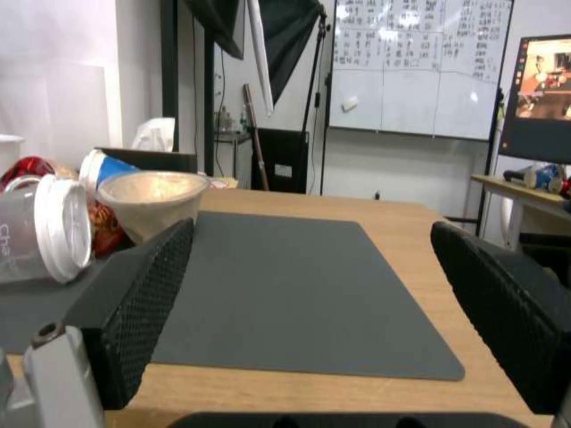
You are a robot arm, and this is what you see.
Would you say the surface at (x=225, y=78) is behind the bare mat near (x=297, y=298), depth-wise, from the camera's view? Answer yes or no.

yes

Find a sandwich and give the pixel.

not visible

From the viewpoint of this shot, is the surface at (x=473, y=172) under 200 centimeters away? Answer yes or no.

no

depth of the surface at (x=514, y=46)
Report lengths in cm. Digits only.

247

